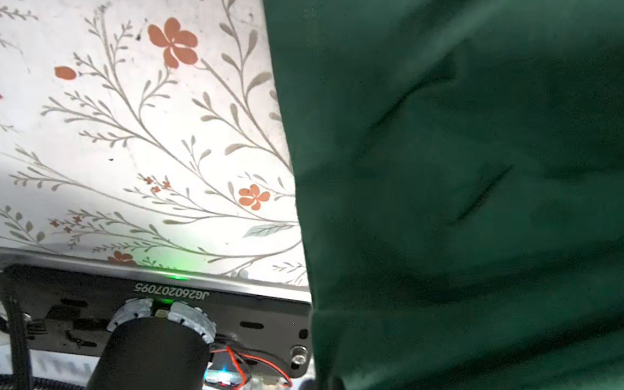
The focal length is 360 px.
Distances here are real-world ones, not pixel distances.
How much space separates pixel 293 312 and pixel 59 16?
0.188 meters

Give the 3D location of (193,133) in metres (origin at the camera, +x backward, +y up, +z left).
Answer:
(-0.175, 0.027, 0.056)

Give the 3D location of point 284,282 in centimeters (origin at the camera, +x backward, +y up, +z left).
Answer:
(-23.0, -5.1, 1.7)

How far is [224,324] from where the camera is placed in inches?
9.64

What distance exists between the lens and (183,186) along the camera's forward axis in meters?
0.192

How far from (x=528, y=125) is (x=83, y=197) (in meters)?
0.223

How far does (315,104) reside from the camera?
0.530ft

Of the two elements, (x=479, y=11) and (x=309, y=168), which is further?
(x=309, y=168)

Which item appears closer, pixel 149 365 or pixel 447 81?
pixel 447 81

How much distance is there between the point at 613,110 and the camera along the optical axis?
0.159 meters

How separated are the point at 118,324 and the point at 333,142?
176 millimetres

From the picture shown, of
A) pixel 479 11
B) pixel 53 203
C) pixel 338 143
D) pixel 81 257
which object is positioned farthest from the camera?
pixel 81 257

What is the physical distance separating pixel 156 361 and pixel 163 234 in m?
0.065

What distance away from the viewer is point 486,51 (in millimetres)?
149

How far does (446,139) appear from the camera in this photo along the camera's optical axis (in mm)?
165

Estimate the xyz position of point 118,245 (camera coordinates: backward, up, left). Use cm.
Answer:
(-21.4, -2.7, 11.2)

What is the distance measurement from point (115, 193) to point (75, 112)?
0.043 m

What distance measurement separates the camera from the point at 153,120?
0.171 m

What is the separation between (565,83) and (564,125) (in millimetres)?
18

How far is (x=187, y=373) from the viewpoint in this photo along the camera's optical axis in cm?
20.9

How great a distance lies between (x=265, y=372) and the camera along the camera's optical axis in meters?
0.274

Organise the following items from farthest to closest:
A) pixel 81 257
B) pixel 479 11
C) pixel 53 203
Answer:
pixel 81 257 → pixel 53 203 → pixel 479 11
